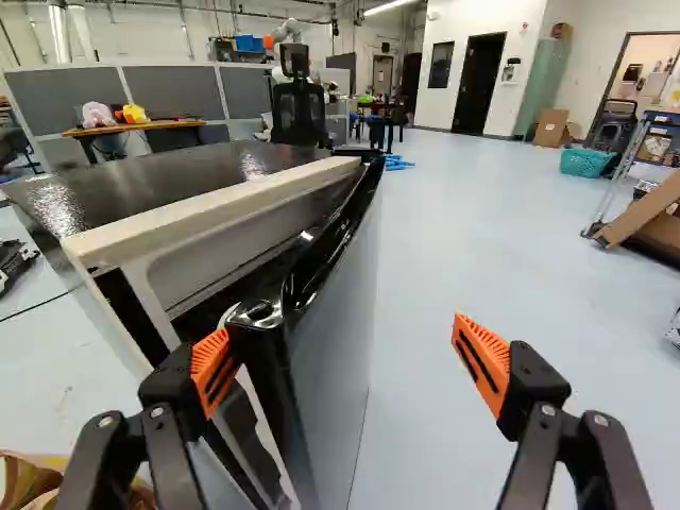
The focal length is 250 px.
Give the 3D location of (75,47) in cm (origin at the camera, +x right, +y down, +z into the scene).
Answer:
(-274.9, -219.3, 233.8)

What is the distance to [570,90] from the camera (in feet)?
16.507

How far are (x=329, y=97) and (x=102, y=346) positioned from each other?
9.318ft

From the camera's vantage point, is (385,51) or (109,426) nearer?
(109,426)

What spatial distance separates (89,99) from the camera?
206.7 cm

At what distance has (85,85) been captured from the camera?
2010 millimetres

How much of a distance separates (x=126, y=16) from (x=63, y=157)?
5.889 m

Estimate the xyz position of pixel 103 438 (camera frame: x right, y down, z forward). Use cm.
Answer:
(-9.5, 6.6, 9.3)

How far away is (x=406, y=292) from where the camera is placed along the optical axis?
1329 millimetres

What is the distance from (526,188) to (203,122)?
11.405 feet

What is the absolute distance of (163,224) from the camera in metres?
0.224

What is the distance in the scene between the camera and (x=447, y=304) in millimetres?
1259

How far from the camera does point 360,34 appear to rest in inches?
277.02

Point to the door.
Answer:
[330, 351]

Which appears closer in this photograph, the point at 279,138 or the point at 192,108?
the point at 279,138

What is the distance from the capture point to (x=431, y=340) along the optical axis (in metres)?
1.066

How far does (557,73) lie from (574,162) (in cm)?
321.1

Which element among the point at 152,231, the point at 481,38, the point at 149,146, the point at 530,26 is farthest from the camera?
the point at 481,38
